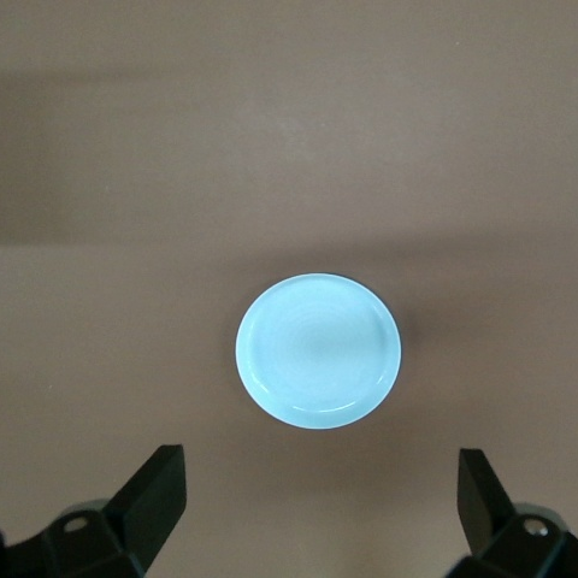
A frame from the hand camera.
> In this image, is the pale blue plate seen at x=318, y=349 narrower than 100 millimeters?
No
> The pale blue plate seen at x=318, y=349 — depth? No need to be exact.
~541 millimeters
